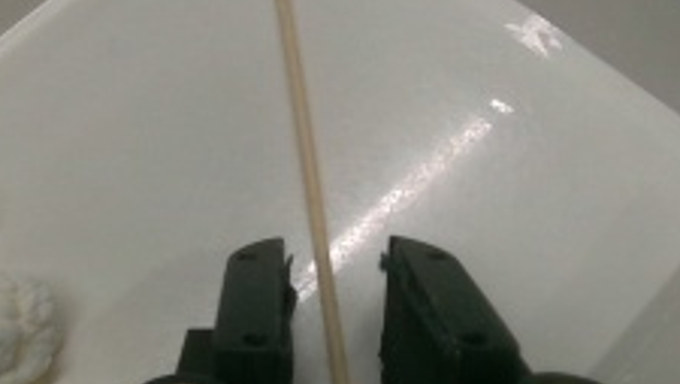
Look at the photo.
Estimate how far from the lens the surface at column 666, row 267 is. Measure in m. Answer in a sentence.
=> From the viewpoint of this photo, the surface at column 666, row 267 is 0.124 m away.
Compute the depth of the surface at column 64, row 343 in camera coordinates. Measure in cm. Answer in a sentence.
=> The surface at column 64, row 343 has a depth from the camera of 11.1 cm.
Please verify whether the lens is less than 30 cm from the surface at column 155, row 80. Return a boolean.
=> True
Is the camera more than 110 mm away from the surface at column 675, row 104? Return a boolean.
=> True
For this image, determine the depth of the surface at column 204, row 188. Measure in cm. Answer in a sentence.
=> The estimated depth of the surface at column 204, row 188 from the camera is 12.5 cm.
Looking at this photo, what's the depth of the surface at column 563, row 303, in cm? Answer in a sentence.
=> From where the picture was taken, the surface at column 563, row 303 is about 12.0 cm away.
